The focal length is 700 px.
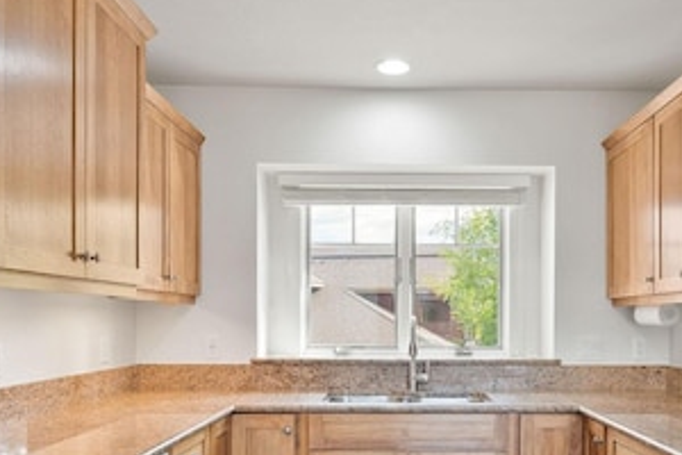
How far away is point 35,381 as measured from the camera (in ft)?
8.55

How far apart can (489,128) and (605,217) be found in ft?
2.43

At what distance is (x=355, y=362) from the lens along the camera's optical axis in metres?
3.43

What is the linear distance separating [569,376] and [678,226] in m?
1.10

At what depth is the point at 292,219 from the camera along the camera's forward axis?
150 inches

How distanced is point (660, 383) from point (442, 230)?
54.4 inches

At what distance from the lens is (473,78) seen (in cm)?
341

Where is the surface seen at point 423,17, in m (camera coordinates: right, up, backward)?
(0.33, 0.78, -2.75)

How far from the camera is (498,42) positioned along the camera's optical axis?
297cm

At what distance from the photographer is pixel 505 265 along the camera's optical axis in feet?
12.2

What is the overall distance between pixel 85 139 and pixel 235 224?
4.86 ft

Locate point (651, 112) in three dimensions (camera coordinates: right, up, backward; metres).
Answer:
(1.30, 0.47, -2.89)

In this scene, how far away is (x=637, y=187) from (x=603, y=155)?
1.59 ft

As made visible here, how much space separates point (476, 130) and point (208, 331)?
5.53 feet

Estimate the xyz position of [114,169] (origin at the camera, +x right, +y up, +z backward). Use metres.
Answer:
(-0.72, 0.17, -2.38)

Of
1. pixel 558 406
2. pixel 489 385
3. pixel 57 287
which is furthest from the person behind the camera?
pixel 489 385

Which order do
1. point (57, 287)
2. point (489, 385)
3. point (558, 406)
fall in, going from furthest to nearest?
point (489, 385)
point (558, 406)
point (57, 287)

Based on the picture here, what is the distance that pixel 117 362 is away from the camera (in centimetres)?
333

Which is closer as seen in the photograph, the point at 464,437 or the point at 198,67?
the point at 464,437

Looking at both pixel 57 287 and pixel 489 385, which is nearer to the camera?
pixel 57 287

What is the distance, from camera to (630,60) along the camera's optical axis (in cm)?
313

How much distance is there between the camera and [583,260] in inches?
136

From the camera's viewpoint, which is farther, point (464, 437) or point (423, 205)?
point (423, 205)
